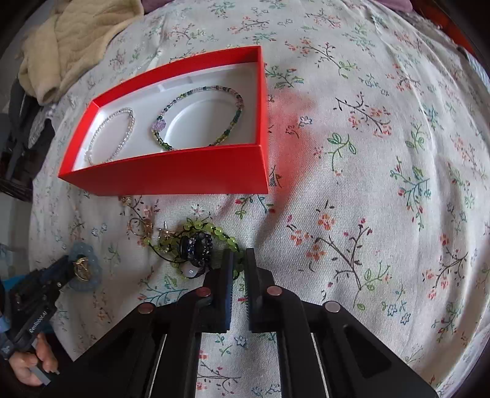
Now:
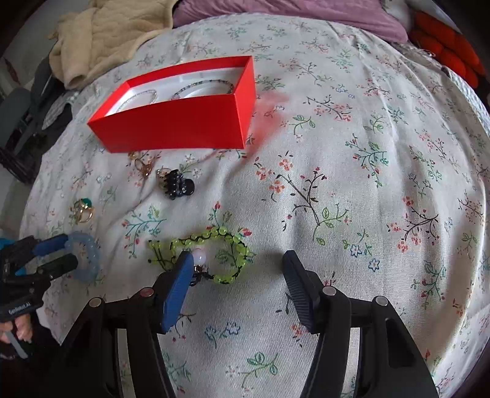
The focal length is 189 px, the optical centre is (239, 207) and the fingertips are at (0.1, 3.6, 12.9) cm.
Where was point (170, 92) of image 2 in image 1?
[151, 111]
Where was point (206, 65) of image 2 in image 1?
[194, 65]
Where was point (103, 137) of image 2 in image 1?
[82, 185]
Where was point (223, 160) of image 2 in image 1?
[245, 219]
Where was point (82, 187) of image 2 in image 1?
[81, 240]
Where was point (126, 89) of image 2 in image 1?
[95, 112]
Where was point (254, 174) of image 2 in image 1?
[288, 239]
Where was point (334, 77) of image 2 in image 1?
[359, 63]
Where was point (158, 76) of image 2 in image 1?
[131, 87]
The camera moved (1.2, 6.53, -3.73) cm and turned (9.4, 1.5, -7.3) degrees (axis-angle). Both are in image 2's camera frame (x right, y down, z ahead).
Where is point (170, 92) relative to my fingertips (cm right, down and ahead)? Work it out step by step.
In image 1: (151, 111)
Lens distortion: too large to triangulate
Estimated depth ≈ 17.3 cm
Right of the camera ≈ -7.8 cm
Down from the camera ≈ -12.9 cm
Offset = (right, down, depth) − fingertips = (-7.8, -12.9, 17.3) − (0.1, 3.6, 12.9) = (-7.9, -16.5, 4.4) cm
Between the fingers? no
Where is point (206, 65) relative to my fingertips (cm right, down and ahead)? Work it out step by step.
In image 1: (194, 65)
Lens distortion: too large to triangulate
Estimated depth ≈ 16.6 cm
Right of the camera ≈ -3.7 cm
Down from the camera ≈ -15.9 cm
Offset = (right, down, depth) − fingertips = (-3.7, -15.9, 16.6) − (0.1, 3.6, 12.9) = (-3.8, -19.5, 3.7) cm
Between the fingers? no
